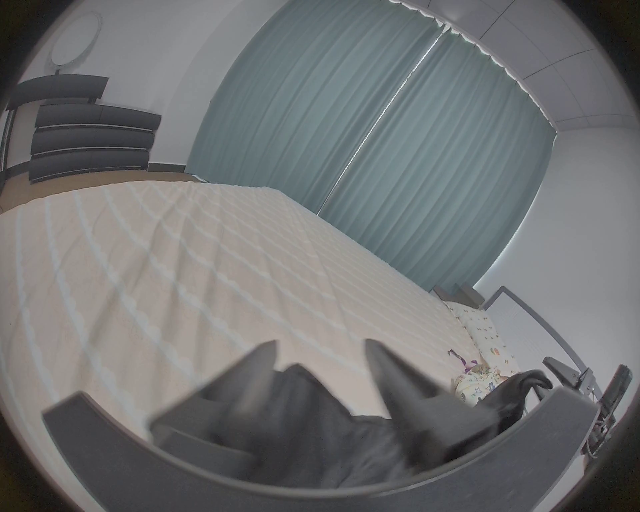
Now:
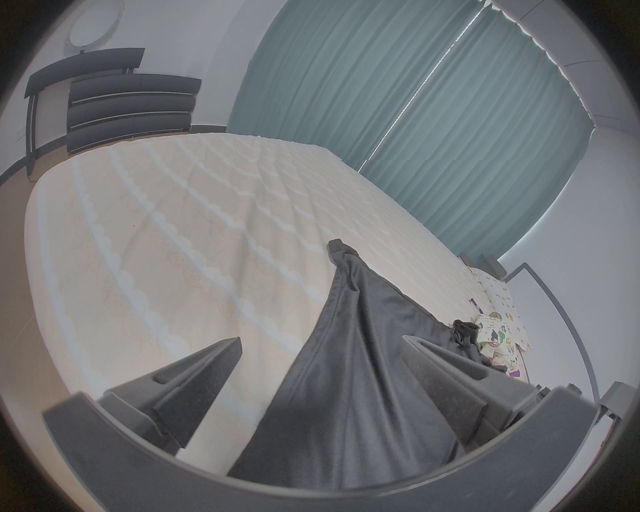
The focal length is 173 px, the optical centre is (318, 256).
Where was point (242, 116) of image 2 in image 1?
[202, 155]
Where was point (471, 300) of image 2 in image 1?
[451, 351]
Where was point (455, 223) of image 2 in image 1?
[423, 256]
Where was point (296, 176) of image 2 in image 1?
[210, 235]
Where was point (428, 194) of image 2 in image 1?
[393, 230]
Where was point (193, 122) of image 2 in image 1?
[151, 160]
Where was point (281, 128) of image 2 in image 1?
[239, 168]
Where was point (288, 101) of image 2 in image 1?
[246, 141]
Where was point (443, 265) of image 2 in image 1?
[414, 315]
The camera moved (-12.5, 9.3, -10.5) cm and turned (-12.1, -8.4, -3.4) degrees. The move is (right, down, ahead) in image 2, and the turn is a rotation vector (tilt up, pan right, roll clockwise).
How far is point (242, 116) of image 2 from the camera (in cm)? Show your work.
Match in image 1: (202, 155)
Lens distortion: too large to triangulate
Estimated depth ≈ 148.6 cm
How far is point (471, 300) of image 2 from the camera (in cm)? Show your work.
Match in image 1: (451, 351)
Lens distortion: too large to triangulate
Estimated depth ≈ 61.6 cm
